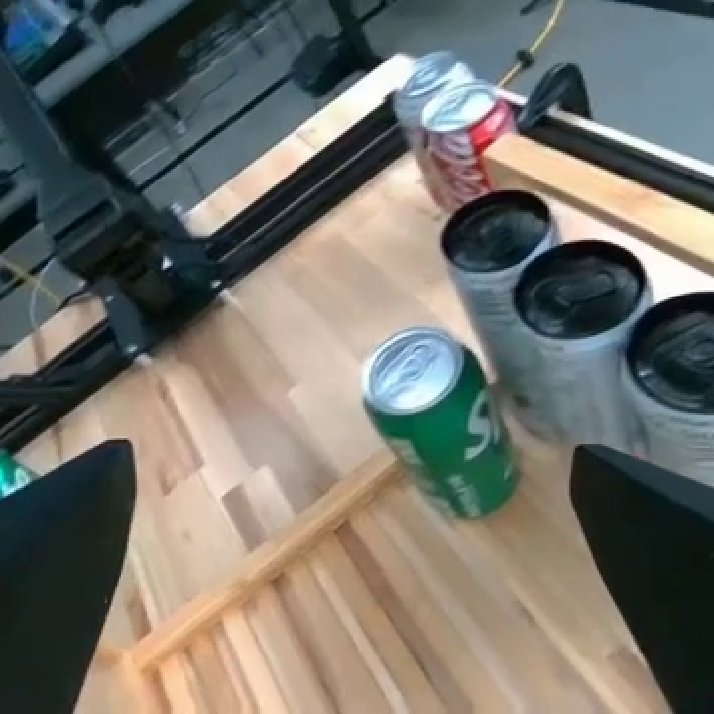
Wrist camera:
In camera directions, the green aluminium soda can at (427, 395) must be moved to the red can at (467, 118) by 5.2 centimetres to the right, 18.6 centimetres up and 13.1 centimetres forward.
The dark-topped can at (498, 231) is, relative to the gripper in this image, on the right.
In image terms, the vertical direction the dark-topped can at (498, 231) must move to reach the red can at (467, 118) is up.
